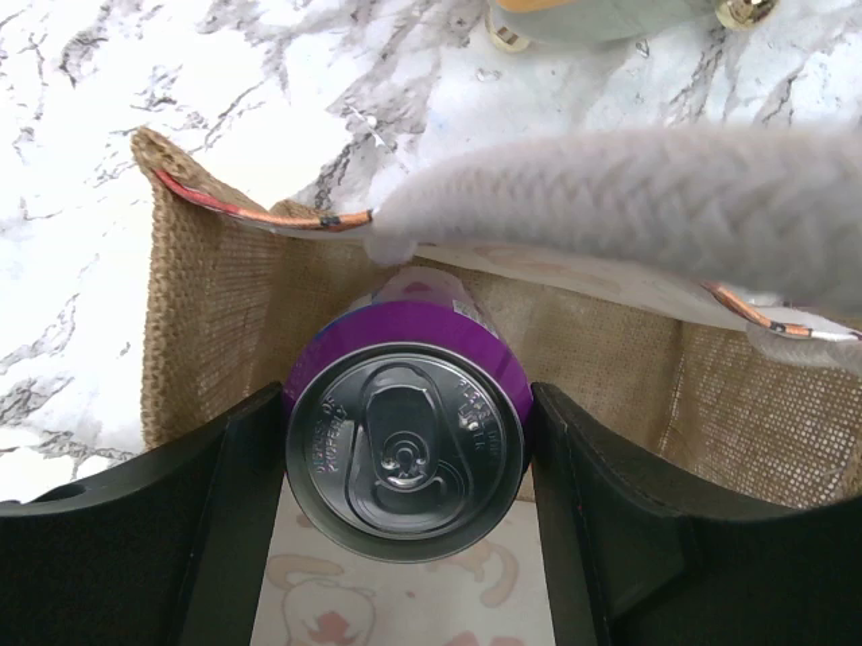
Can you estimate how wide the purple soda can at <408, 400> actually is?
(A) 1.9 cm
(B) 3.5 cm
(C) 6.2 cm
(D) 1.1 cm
C
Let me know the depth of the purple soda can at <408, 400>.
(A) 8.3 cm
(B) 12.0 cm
B
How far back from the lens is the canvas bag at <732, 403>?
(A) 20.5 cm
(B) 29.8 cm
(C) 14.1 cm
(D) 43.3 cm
A
